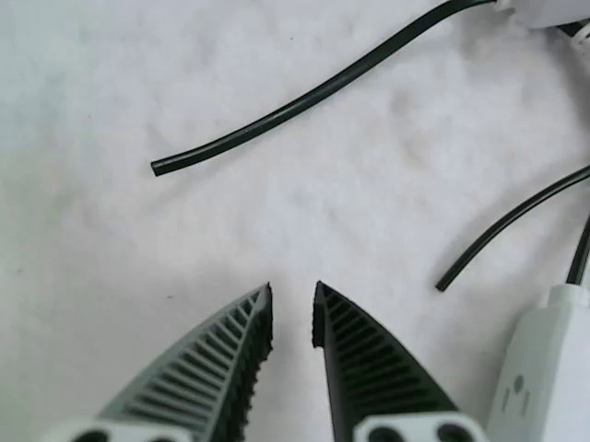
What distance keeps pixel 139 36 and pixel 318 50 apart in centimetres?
5.9

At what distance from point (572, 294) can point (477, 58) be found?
0.075 meters

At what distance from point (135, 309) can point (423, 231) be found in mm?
92

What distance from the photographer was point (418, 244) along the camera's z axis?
128 mm

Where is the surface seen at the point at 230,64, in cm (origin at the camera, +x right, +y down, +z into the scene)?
(-1.8, -4.9, 13.6)

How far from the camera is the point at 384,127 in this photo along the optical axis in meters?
0.131

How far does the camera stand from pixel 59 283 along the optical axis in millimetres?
133

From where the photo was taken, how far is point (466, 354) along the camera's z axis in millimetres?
125

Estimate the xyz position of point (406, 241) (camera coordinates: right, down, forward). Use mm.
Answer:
(37, 8, 128)

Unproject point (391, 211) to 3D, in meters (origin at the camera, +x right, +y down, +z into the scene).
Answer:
(0.033, -0.001, 0.129)

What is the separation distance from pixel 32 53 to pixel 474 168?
148mm

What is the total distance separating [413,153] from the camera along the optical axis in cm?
13.0

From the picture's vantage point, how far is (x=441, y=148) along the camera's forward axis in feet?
0.426

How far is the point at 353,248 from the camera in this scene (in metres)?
0.129

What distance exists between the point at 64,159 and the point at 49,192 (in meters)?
0.012

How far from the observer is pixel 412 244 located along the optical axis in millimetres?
128

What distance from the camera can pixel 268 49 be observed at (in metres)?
0.136

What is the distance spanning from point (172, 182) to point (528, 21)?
121 mm
